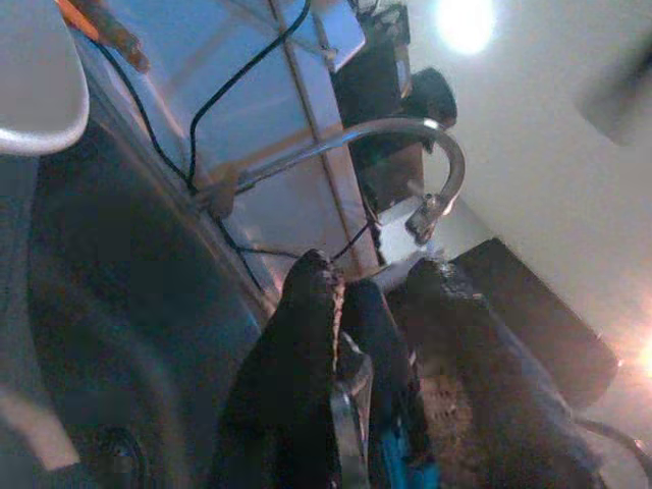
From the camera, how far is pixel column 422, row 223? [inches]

Depth: 16.1 in.

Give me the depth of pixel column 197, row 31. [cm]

About 44.1 cm.

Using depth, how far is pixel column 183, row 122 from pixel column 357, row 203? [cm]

The distance is about 31.7 cm.

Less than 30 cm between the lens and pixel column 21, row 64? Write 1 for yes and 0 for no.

1

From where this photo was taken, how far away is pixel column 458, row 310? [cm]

Its depth is about 7.3 cm.

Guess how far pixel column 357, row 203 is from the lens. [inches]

Pixel column 357, row 203 sits about 28.1 in away.

